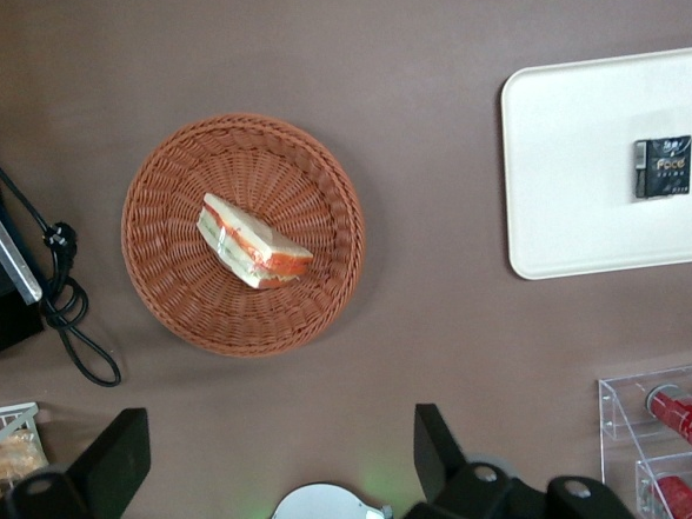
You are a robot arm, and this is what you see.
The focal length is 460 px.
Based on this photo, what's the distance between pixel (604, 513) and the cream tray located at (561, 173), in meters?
About 0.570 m.

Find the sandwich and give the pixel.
(252, 241)

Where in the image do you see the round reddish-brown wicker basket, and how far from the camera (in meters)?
(257, 162), 0.566 m

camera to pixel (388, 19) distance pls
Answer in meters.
About 0.554 m.

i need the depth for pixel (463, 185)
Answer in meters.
About 0.591 m.

